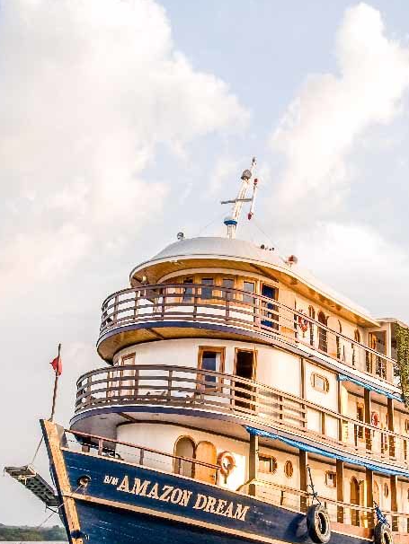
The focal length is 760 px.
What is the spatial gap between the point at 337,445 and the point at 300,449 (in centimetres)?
211

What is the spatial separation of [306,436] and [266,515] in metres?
3.37

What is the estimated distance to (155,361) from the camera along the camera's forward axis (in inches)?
840

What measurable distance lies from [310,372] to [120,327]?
20.1 ft

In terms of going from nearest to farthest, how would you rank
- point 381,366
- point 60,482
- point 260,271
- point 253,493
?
point 60,482, point 253,493, point 260,271, point 381,366

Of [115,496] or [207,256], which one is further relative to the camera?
[207,256]

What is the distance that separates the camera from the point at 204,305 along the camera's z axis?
1990 centimetres

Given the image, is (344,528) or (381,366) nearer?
(344,528)

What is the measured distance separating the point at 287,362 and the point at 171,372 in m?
3.81

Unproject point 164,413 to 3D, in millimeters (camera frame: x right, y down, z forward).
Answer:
(-998, 3514, 18525)

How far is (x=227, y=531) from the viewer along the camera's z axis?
1761 cm

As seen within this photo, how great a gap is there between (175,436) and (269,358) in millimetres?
3547

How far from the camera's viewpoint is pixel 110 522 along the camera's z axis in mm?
16465

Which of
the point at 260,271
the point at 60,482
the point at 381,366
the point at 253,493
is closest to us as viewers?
the point at 60,482

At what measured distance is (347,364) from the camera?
25223mm

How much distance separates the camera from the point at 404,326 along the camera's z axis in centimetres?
2977

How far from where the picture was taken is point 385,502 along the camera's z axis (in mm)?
27651

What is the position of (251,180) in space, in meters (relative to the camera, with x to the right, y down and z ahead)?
(1.64, -3.14, 27.12)

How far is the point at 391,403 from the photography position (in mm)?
28365

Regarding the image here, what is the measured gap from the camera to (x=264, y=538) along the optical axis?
60.6 feet

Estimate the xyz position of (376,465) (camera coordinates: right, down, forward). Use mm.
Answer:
(5774, 6522, 24982)

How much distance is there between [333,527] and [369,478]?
191 inches

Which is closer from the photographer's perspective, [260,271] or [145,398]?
[145,398]
